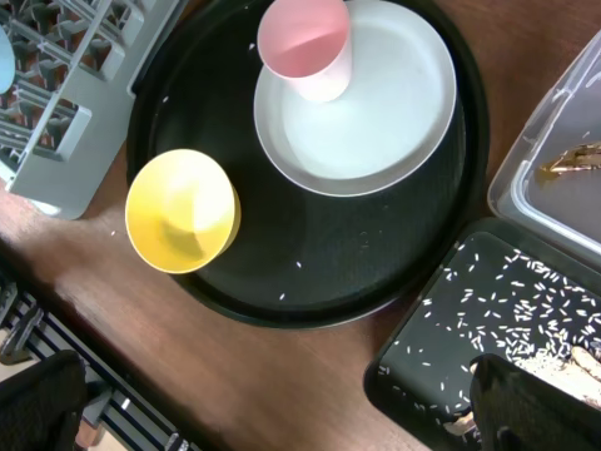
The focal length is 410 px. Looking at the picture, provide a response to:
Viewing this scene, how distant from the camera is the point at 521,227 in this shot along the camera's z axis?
0.35 m

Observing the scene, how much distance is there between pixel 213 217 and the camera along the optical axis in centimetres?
42.7

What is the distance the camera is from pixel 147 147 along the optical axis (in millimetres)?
452

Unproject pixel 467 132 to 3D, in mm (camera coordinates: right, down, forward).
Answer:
(150, -84, 374)

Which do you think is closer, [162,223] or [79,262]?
[162,223]

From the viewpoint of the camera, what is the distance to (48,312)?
455 mm

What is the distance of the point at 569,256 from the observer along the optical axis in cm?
35.1

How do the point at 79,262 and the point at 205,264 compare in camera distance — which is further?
the point at 79,262

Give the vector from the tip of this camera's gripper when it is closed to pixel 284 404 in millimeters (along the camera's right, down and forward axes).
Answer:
(-10, 143, 309)

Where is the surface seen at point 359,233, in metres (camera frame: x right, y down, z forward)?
(0.056, 0.008, 0.394)

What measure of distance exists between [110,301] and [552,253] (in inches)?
17.70

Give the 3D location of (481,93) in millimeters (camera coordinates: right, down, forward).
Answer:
(157, -115, 362)

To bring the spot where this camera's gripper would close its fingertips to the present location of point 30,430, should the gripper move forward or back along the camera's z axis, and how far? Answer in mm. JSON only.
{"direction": "back", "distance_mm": 21}

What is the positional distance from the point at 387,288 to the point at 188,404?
24.5 cm

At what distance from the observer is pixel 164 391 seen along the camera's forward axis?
1.427ft

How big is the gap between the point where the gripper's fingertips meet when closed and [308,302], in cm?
31.0

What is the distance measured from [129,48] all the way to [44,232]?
25.3 cm

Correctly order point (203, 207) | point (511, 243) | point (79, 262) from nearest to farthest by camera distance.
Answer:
1. point (511, 243)
2. point (203, 207)
3. point (79, 262)

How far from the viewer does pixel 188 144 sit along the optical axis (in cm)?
44.3

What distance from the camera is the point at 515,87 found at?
0.37 meters

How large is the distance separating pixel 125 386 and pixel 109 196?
216mm

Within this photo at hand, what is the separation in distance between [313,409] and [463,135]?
29.4 cm

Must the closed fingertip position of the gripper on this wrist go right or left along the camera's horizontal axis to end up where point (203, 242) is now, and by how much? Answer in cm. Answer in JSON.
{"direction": "left", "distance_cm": 9.8}

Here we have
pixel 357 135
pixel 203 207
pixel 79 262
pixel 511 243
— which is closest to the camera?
pixel 511 243

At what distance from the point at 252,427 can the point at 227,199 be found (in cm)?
23.5

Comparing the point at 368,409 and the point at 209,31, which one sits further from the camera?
the point at 209,31

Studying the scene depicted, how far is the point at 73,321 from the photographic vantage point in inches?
18.40
